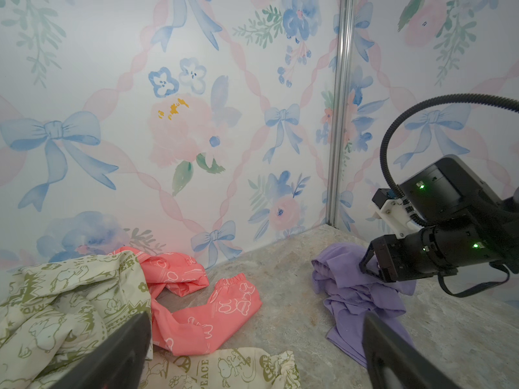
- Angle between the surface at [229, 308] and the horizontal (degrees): 11
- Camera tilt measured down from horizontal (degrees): 17
